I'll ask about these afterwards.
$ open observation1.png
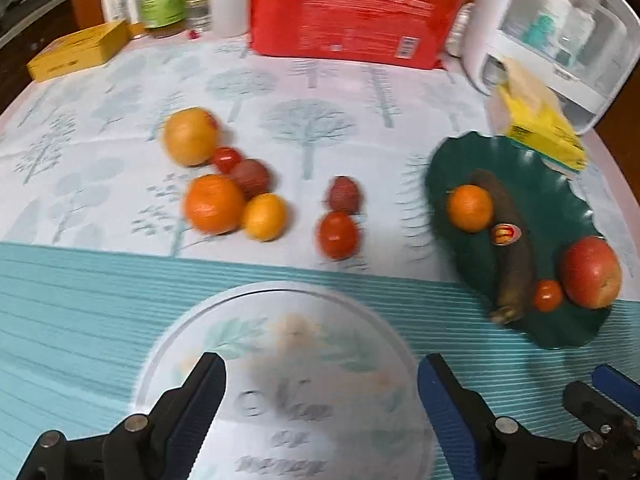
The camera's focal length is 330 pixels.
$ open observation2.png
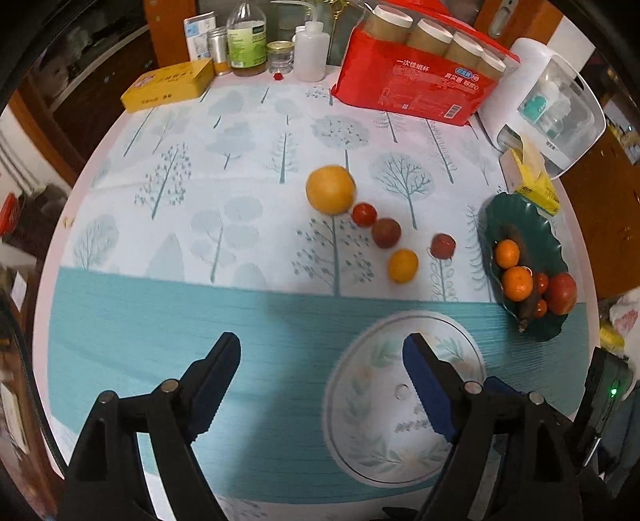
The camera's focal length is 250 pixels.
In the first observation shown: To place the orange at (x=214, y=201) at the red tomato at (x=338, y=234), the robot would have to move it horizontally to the right in the image.
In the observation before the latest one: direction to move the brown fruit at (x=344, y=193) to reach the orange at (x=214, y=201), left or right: left
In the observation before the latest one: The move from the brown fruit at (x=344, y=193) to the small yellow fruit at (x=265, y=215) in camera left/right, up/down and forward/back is 5.7 cm left, 2.0 cm down and 1.8 cm back.
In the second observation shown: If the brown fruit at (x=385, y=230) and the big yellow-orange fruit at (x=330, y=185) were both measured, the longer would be the big yellow-orange fruit.
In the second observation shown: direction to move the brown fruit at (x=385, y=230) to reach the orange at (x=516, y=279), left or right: right
